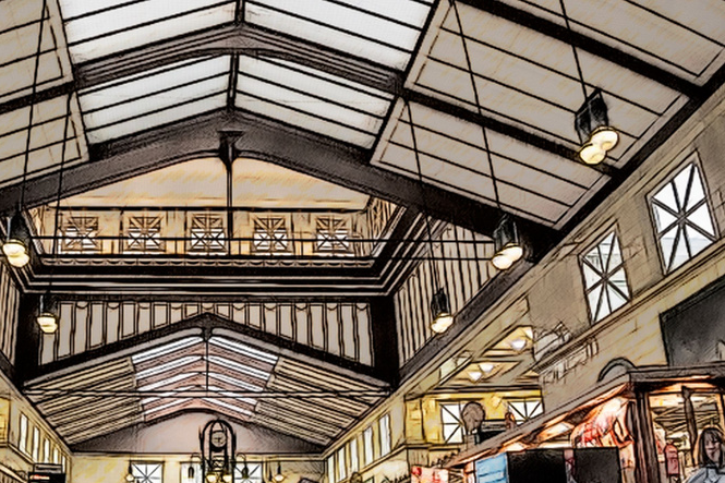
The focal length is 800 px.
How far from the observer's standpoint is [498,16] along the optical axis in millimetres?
9277

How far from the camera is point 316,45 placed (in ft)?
35.1

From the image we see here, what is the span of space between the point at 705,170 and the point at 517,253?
1870mm

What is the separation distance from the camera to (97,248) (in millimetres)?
15076

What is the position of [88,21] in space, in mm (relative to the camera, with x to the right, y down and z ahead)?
(-3279, -2648, 9236)

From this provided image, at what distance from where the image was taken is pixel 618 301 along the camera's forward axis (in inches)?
403

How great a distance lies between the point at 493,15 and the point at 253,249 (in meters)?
7.90

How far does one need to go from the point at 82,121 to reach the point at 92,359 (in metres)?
7.86

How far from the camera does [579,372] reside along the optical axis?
10895 mm

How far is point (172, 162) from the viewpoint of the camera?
40.6 feet

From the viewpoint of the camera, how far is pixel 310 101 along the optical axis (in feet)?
38.8

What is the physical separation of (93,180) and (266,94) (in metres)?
2.90

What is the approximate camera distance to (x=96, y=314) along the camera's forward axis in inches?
691

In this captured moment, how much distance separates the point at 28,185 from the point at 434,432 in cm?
946

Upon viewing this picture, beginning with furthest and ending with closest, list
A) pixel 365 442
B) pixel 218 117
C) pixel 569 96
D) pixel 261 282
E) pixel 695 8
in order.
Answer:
pixel 365 442, pixel 261 282, pixel 218 117, pixel 569 96, pixel 695 8

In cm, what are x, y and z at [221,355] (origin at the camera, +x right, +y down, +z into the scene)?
(-372, 300, 2058)

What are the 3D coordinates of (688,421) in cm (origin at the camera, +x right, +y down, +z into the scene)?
(260, 152, 748)

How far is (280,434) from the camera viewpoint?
26.0 m

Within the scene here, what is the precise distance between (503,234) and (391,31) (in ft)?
9.78

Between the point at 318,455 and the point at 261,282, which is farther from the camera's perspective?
the point at 318,455

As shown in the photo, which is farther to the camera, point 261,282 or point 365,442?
point 365,442

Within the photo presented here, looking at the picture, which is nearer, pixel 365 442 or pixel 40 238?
pixel 40 238

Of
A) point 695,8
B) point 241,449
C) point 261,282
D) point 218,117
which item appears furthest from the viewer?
point 241,449
